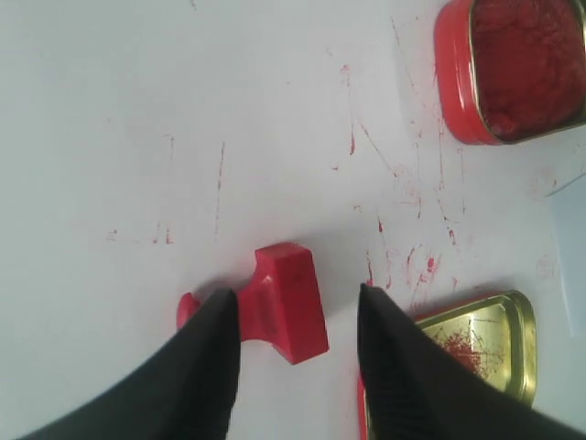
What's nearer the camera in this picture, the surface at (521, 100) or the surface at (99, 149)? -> Comparing the surface at (521, 100) and the surface at (99, 149), the smaller distance from the camera belongs to the surface at (99, 149).
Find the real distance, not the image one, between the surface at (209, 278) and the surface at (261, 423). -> The surface at (261, 423) lies at a distance from the surface at (209, 278) of about 2.6 in.
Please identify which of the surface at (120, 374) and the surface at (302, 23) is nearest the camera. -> Measured from the camera, the closer of the surface at (120, 374) and the surface at (302, 23) is the surface at (120, 374).
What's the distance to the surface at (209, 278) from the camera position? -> The scene depth at the surface at (209, 278) is 6.8 in.
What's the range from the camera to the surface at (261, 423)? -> The range from the camera to the surface at (261, 423) is 7.3 in.
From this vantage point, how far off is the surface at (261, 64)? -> Along the camera's viewing axis, the surface at (261, 64) is 7.2 in out.
